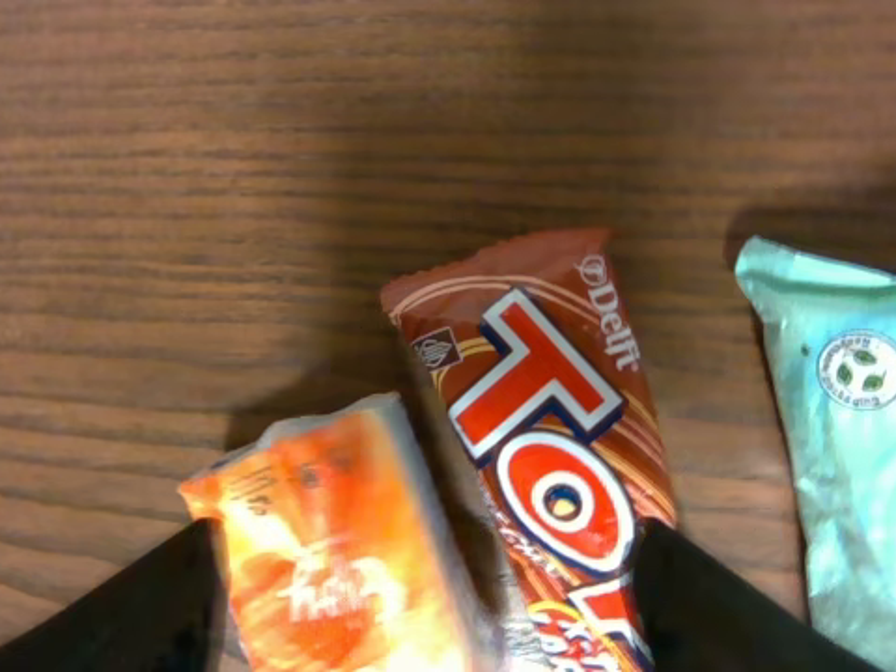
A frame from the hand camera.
Project the fingertip-to-pale green packet at (891,346) vector onto the approach axis: how long is it?
I'd say 2.6 centimeters.
Is the fingertip distance to the orange packet at (342,570) shorter than 1.5 centimeters?
no
The pale green packet at (891,346) is to the right of the end effector, true?
yes
In the gripper's camera frame: up or down to point at the pale green packet at (891,346)?
Nudge it up.
